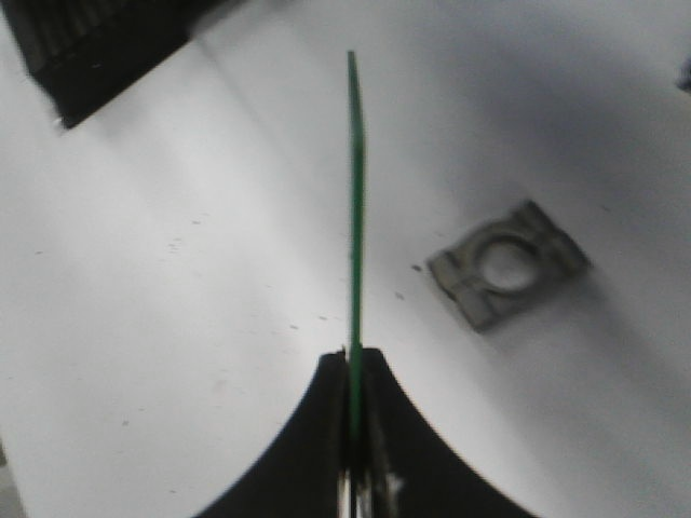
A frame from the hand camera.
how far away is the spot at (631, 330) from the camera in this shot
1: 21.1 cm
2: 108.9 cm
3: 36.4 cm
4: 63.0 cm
1

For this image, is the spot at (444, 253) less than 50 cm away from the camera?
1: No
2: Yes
2

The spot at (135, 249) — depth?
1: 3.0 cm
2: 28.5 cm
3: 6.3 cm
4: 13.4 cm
2

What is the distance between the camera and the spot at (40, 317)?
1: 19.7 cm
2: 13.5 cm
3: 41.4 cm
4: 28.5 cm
4

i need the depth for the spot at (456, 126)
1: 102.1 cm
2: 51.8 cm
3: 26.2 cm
3

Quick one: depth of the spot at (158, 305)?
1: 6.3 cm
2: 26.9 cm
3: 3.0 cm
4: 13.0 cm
2

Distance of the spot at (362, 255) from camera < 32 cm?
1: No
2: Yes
2

